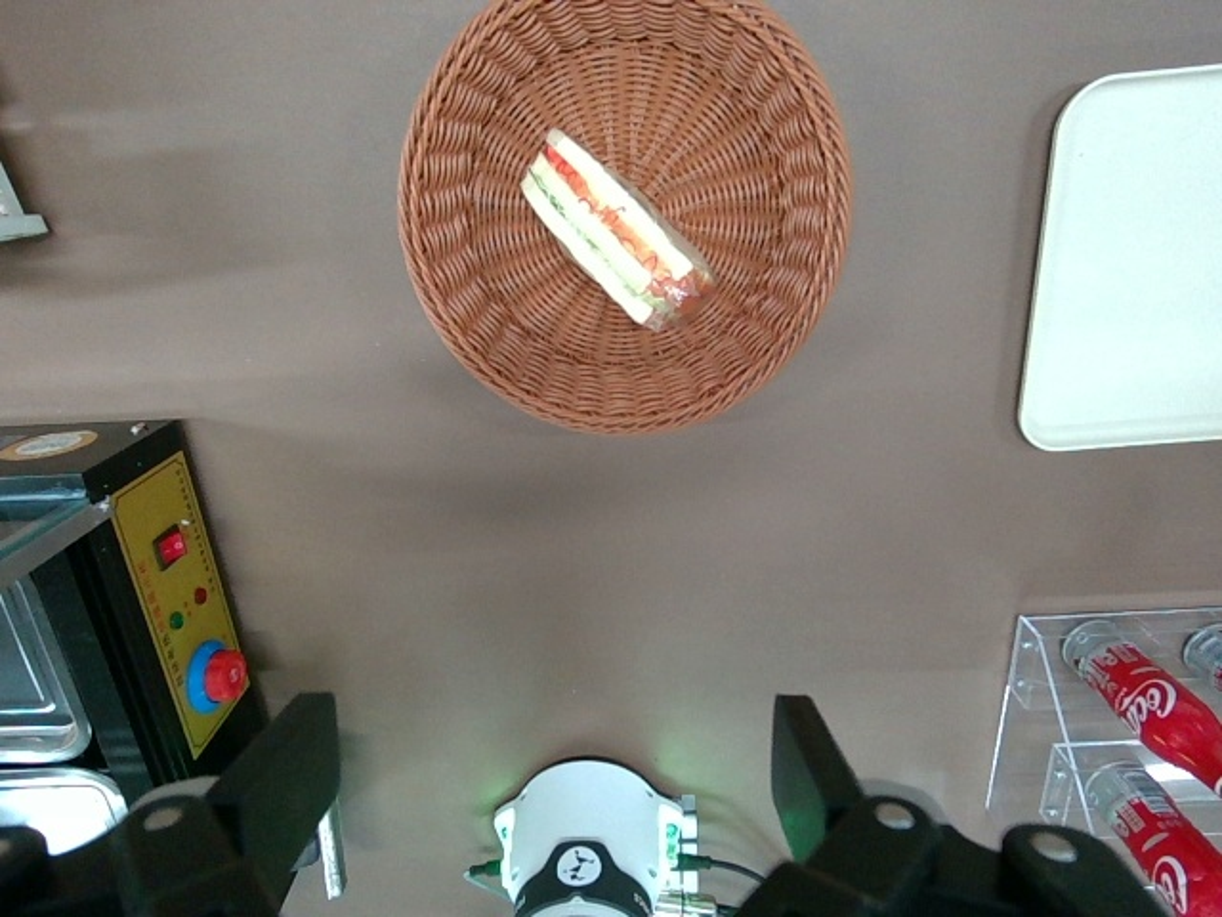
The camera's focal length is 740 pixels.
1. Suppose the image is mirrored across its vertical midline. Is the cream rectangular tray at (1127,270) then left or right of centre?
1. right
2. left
2
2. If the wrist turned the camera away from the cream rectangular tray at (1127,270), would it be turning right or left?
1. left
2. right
1
